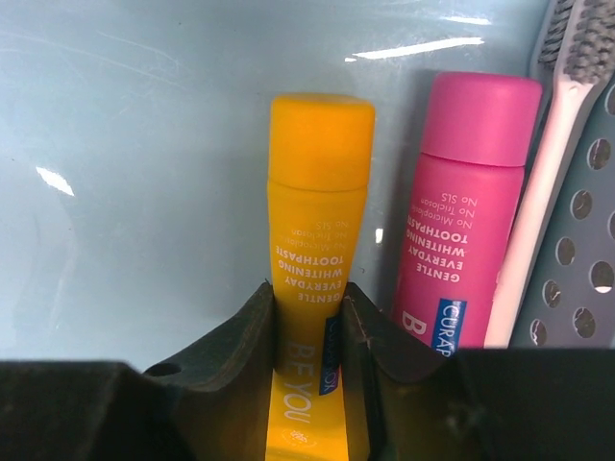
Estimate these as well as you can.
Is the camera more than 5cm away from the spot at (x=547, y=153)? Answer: Yes.
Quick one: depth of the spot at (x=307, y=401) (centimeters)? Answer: About 13.3cm.
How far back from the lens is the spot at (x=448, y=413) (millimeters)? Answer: Around 41mm.
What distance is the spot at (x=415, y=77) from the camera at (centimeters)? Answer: Around 12.5cm.
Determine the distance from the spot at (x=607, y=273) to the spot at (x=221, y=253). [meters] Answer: Approximately 0.117m.
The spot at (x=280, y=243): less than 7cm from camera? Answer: No.
